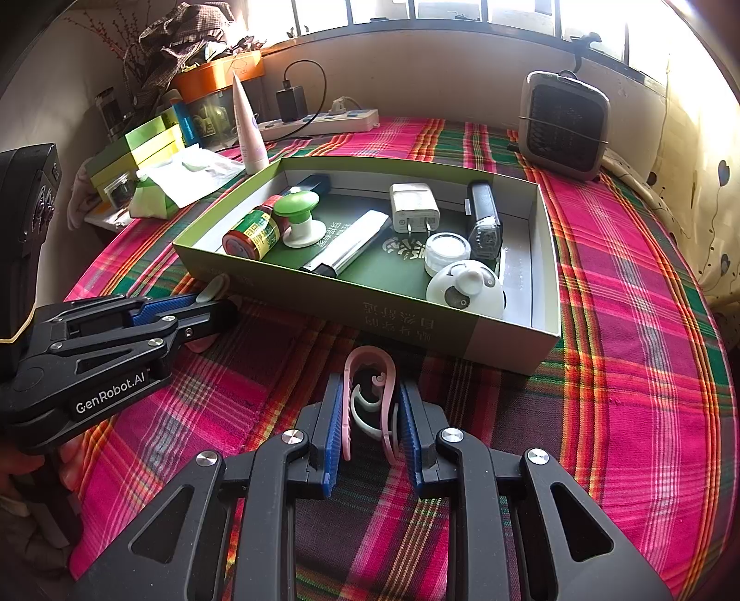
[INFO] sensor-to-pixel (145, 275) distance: 21.6 cm
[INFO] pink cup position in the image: not in the image
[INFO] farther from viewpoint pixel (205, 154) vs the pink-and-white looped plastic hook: pixel (205, 154)
